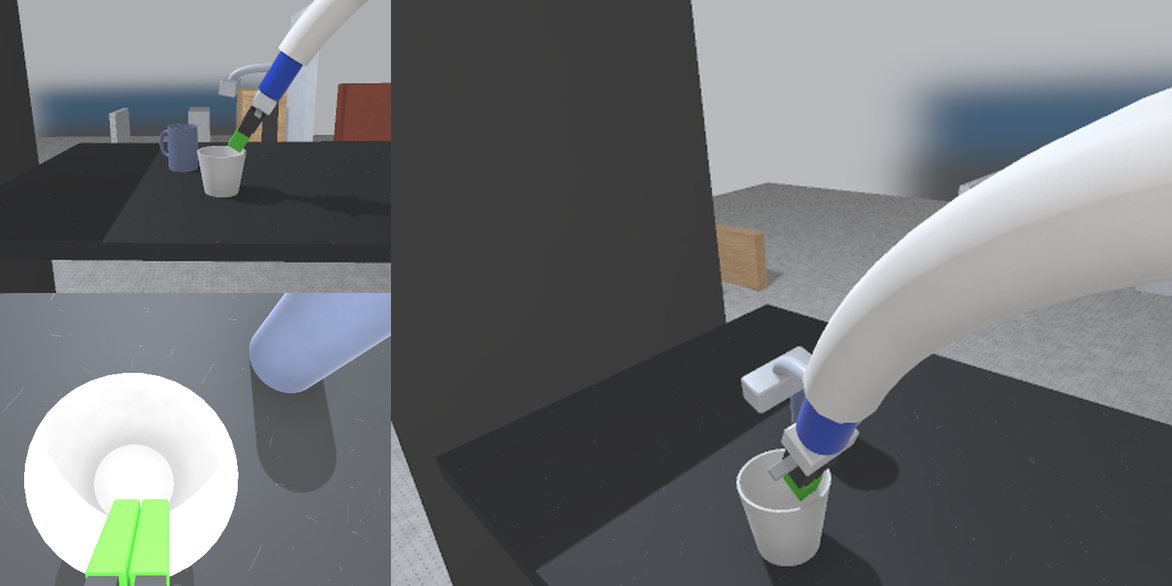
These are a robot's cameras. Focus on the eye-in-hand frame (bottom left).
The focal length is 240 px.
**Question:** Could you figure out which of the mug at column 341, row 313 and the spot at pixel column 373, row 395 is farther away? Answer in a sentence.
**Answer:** Of the mug at column 341, row 313 and the spot at pixel column 373, row 395, the camera is farther from the spot at pixel column 373, row 395.

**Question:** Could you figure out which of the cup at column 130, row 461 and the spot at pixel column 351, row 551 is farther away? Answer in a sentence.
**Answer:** Of the cup at column 130, row 461 and the spot at pixel column 351, row 551, the camera is farther from the spot at pixel column 351, row 551.

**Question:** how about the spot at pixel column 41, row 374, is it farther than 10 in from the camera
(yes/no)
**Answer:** No

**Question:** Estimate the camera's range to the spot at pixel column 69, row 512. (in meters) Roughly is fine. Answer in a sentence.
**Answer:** The spot at pixel column 69, row 512 is at a depth of 0.11 m.

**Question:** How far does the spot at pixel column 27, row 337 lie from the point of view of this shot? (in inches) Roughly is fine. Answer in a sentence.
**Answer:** The distance from the camera to the spot at pixel column 27, row 337 is 7 in.

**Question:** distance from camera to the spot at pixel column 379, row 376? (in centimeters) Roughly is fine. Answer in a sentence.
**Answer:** Relative to the camera, the spot at pixel column 379, row 376 sits at a depth of 26 cm.

